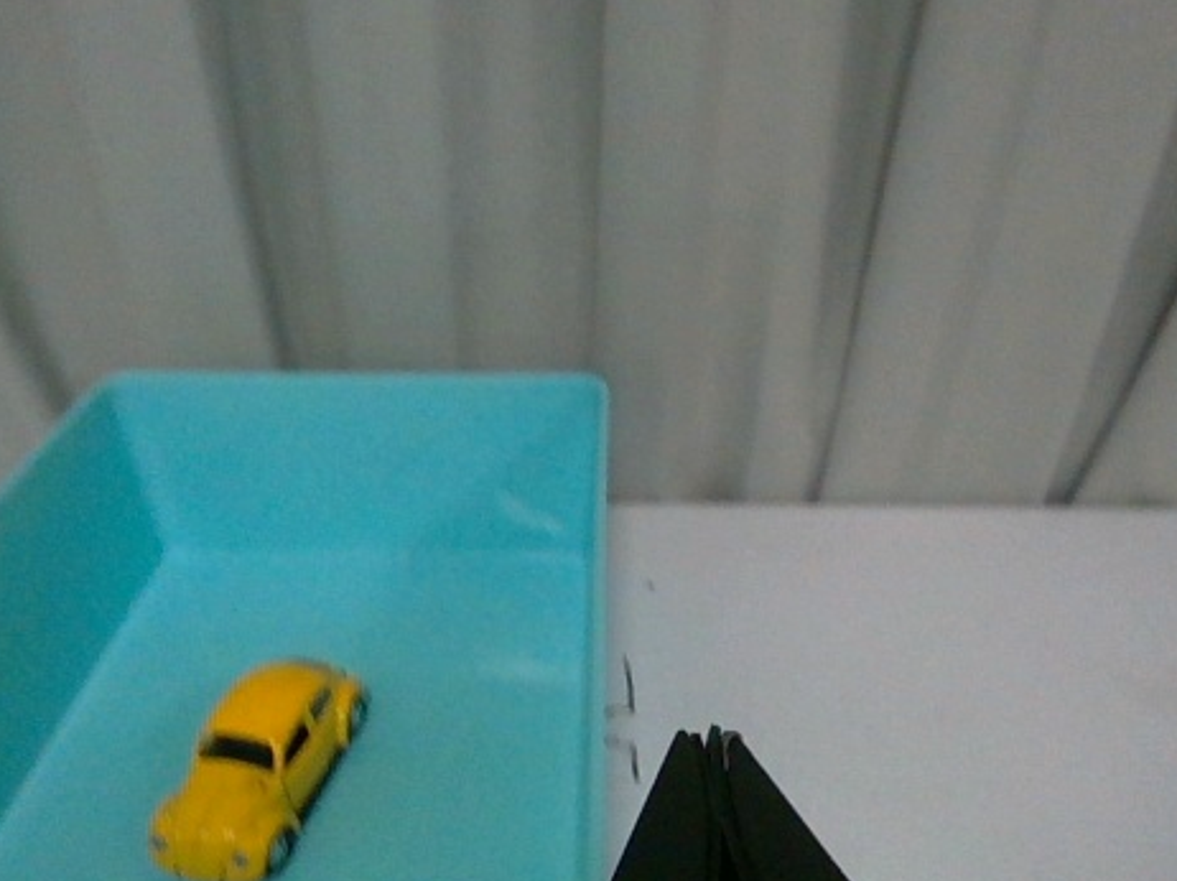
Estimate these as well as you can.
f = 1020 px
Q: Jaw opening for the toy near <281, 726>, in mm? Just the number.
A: 47
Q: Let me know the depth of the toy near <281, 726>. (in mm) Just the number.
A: 376
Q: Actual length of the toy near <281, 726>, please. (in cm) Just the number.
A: 9.1
